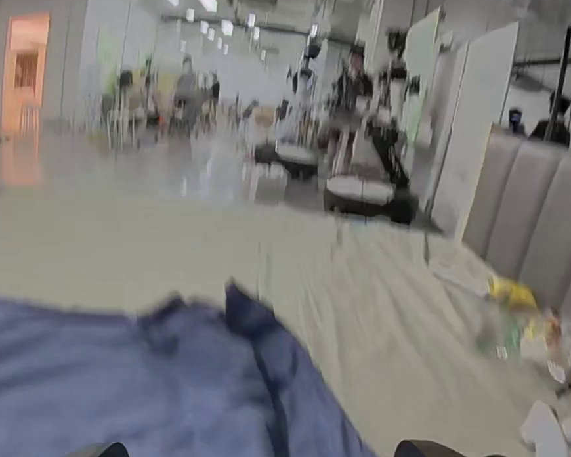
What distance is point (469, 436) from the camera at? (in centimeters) around 33.5 cm
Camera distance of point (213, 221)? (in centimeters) around 85.6 cm
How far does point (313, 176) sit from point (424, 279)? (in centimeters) around 351.3 cm
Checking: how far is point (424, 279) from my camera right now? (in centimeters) around 73.0 cm
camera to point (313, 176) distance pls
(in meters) around 4.174 m
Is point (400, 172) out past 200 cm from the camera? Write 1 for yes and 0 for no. 1
